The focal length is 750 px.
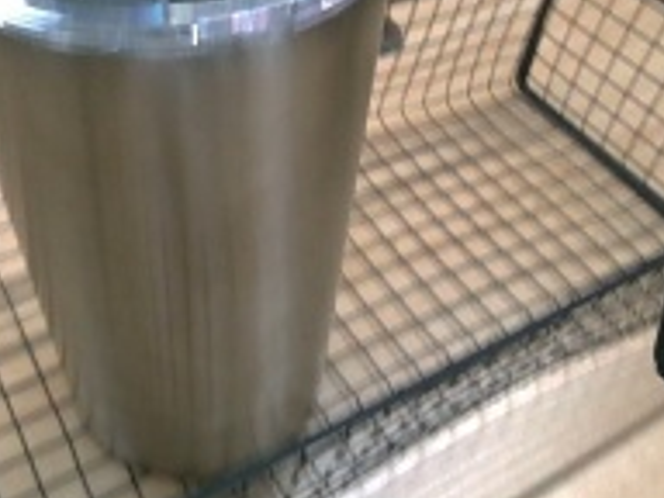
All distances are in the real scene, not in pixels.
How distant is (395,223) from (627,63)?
0.19 metres

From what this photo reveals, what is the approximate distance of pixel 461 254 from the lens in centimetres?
31.5

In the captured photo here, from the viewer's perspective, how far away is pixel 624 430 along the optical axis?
26.9 centimetres

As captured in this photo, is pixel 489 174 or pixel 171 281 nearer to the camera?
pixel 171 281

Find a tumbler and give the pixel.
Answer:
(185, 236)

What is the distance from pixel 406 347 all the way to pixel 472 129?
0.442ft

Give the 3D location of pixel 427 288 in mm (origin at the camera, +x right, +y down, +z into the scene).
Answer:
(37, 16, 300)

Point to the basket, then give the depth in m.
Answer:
(641, 84), 0.408 m

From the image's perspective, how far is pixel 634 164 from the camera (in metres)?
0.37

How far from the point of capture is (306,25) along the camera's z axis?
0.417ft

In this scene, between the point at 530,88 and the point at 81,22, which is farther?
the point at 530,88

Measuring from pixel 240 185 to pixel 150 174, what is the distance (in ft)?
0.06

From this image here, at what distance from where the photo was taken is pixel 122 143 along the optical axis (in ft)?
0.44

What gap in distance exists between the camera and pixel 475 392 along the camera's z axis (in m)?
0.27

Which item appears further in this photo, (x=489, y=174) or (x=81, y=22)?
(x=489, y=174)

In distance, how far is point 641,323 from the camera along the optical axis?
0.984 feet

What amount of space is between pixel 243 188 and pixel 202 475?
122 mm

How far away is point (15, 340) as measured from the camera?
0.861ft

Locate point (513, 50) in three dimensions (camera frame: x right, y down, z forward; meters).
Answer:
(0.097, -0.108, 0.415)
